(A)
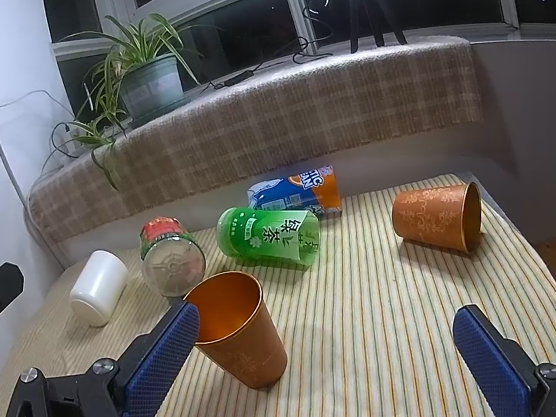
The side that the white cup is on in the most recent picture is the left.
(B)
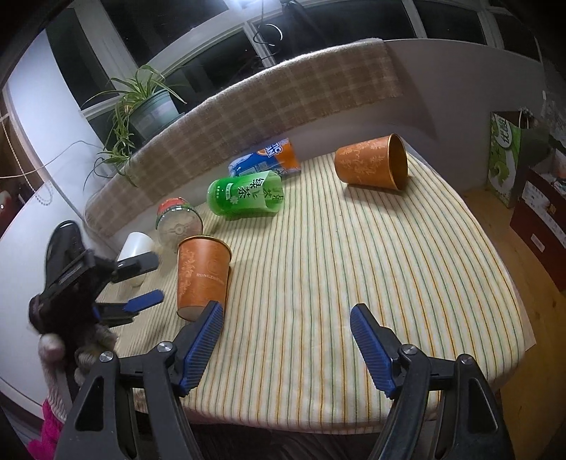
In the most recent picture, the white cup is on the left.
